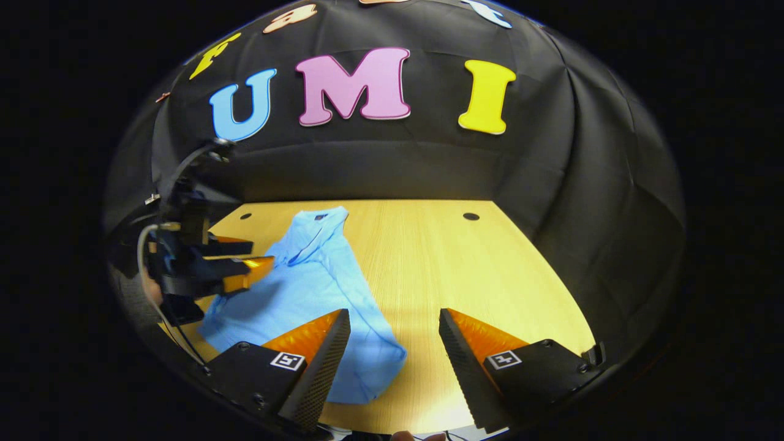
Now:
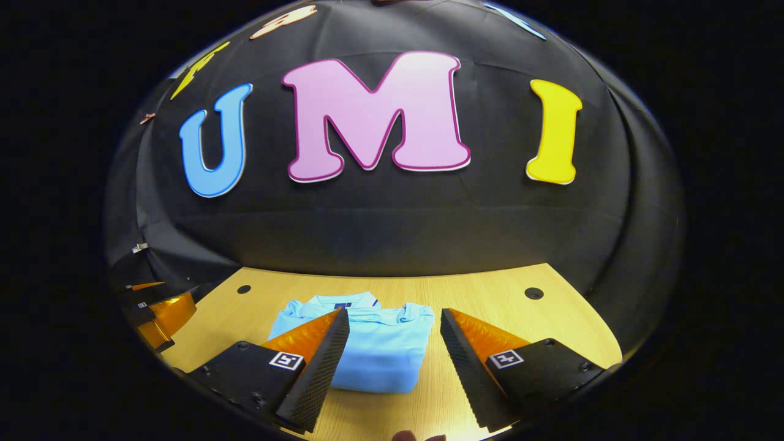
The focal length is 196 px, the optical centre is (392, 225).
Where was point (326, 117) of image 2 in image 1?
[322, 90]
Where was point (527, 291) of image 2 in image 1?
[465, 214]
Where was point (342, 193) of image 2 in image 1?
[330, 132]
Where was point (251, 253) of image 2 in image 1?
[252, 189]
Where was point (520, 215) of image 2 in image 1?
[455, 153]
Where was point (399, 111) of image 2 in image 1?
[365, 86]
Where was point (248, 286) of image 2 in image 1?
[250, 214]
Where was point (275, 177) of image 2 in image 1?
[289, 123]
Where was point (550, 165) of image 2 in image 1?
[480, 118]
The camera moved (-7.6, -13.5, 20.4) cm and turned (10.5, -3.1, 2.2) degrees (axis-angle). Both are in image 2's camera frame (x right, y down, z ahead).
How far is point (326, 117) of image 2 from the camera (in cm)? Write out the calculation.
Match in image 1: (322, 90)
Lens distortion: too large to triangulate
Depth ≈ 30.1 cm
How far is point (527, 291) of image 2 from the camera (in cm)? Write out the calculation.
Match in image 1: (465, 214)
Lens distortion: too large to triangulate
Depth ≈ 38.1 cm
